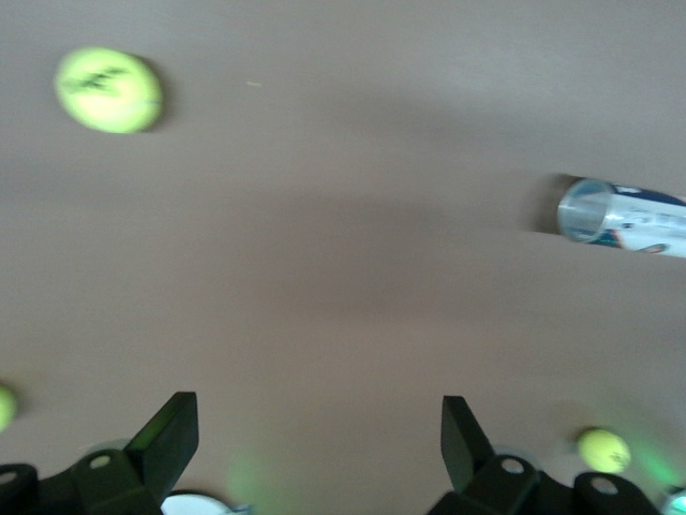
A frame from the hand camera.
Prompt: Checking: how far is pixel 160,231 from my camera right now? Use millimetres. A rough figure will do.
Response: 458 millimetres.

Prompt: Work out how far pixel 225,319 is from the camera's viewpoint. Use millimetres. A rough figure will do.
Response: 519 millimetres.

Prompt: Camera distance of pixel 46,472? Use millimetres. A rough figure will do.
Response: 585 millimetres.

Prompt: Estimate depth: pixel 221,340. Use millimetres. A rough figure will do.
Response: 532 millimetres.

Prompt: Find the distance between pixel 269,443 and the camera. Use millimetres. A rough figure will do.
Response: 624 millimetres.

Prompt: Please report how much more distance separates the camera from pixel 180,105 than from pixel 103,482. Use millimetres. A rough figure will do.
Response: 307 millimetres.

